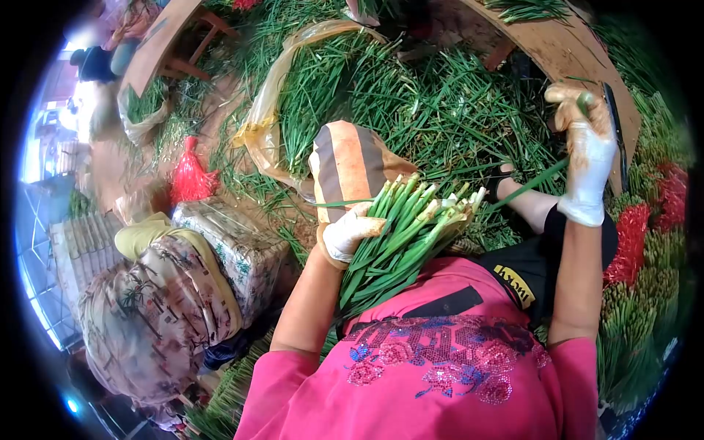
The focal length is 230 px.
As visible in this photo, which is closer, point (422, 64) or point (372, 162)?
point (372, 162)

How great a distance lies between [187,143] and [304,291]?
3.465 feet

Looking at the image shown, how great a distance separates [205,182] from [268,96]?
0.53 meters

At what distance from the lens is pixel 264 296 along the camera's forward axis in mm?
761

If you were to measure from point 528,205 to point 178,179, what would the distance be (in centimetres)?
141.7

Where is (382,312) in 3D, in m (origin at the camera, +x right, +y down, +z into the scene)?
(0.032, 0.132, 0.305)

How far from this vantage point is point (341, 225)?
0.949 ft

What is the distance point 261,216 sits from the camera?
86.9cm

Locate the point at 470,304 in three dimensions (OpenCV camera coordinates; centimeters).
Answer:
(14.2, 10.8, 25.2)

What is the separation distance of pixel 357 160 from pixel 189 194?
968 mm

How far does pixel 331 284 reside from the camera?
326 mm

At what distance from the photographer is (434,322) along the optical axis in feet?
0.71

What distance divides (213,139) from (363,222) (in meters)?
0.98

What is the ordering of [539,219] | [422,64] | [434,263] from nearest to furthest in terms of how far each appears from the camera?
[434,263] → [539,219] → [422,64]

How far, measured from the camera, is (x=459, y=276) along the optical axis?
0.30 m

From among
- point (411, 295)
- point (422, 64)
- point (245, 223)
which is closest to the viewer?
point (411, 295)

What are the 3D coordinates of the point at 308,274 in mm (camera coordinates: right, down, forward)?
(-76, 79, 317)

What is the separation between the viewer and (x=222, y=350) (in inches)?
22.21

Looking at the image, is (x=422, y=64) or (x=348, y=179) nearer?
(x=348, y=179)

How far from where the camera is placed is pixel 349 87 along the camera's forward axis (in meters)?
0.62

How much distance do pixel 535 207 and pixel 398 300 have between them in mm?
406

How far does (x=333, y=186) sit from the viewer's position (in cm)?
36.7

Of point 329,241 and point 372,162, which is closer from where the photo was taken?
point 329,241
